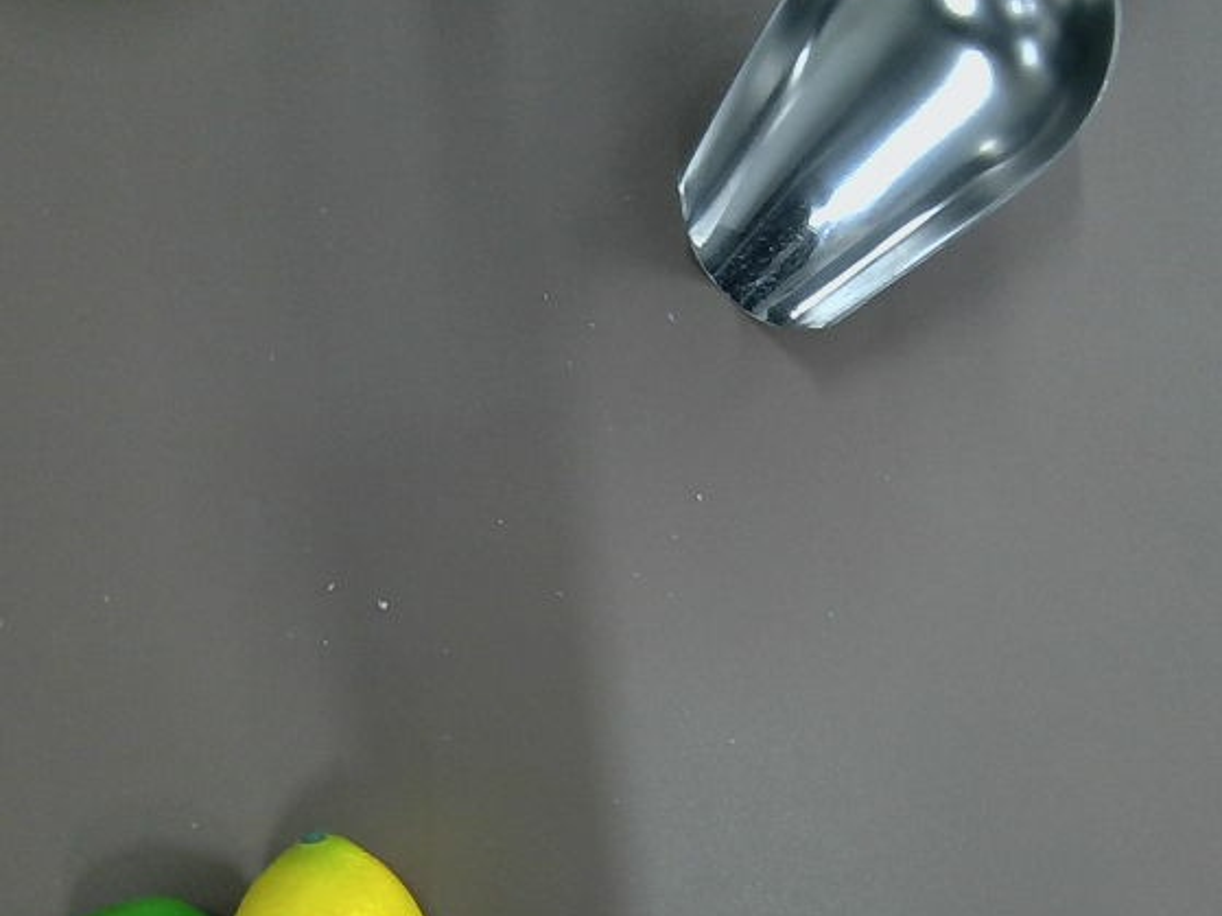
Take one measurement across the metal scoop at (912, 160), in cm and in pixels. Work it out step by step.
True size ≈ 11.2 cm
Endpoints: (691, 160), (1050, 160)
Size in the image = 1050 - 691 = 359 px
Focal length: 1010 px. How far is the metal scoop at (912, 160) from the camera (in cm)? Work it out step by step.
Depth = focal length · true size / size in the image = 1010 · 11.2 / 359 = 31.5 cm
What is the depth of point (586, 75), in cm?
34.6
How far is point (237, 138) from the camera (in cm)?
35.2
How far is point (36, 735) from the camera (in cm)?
36.7
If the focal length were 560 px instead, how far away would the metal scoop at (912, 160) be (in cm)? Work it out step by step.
Depth = focal length · true size / size in the image = 560 · 11.2 / 359 = 17.5 cm
